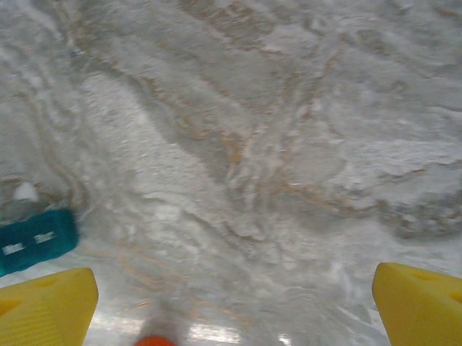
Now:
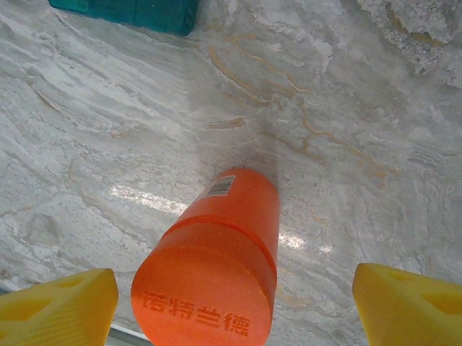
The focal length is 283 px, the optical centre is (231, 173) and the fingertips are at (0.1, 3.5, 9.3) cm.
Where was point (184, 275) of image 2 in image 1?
out of view
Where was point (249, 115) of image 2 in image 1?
[151, 298]
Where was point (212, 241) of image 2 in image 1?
out of view
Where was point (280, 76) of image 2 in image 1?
[169, 270]
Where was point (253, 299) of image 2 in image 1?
out of view
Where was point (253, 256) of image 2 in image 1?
out of view
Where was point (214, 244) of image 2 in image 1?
out of view
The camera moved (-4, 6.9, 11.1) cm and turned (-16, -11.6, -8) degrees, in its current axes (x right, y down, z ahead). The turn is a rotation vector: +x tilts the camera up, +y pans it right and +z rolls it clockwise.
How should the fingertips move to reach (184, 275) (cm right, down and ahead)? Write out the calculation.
In image 1: out of view, so can't triangulate
Depth by eye ≈ 9.3 cm
Right of the camera = (x − centre x) × depth ÷ focal length = (184 − 231) × 9.3 ÷ 283 = -1.5 cm
Down from the camera = (y − centre y) × depth ÷ focal length = (275 − 173) × 9.3 ÷ 283 = 3.4 cm
From the fingertips = (right, down, depth) − fingertips = (-1.5, 3.4, 9.3) − (0.1, 3.5, 9.3) = (-1.6, -0.1, 0.0) cm
If I closed now, would that point be between the fingertips? yes
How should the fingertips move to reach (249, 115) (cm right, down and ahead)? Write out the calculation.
In image 1: (151, 298)
Lens distortion: small
With the camera's turn undone = (151, 298) rotated by (16, 11.6, 8) degrees = (204, 202)
Parallax in y = 202 − 115 = 87 px
Pixels from centre = 202 − 173 = 29 px
Depth = (focal length × move down − pixels from centre × move ahead) ÷ parallax = (283 × 6.9 − 29 × 11.1) ÷ 87 = (1952.7 − 321.9) ÷ 87 = 1630.8 ÷ 87 = 18.7 cm
Right of the camera = (x − centre x) × depth ÷ focal length = (249 − 231) × 18.7 ÷ 283 = 1.2 cm
Down from the camera = (y − centre y) × depth ÷ focal length = (115 − 173) × 18.7 ÷ 283 = -3.8 cm
From the fingertips = (right, down, depth) − fingertips = (1.2, -3.8, 18.7) − (0.1, 3.5, 9.3) = (1.1, -7.3, 9.4) cm
If I closed now, would that point be between the fingertips? no
